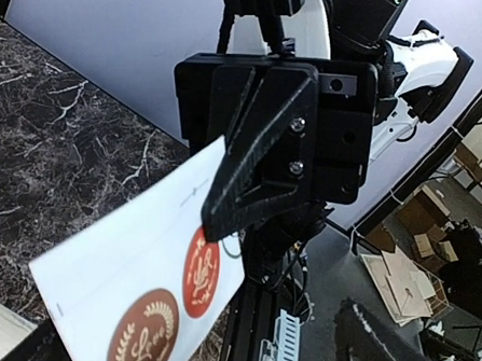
Quick one: lateral offset from the jaws to the round brown seal seen at (143,337)?
Answer: Left by 0.017 meters.
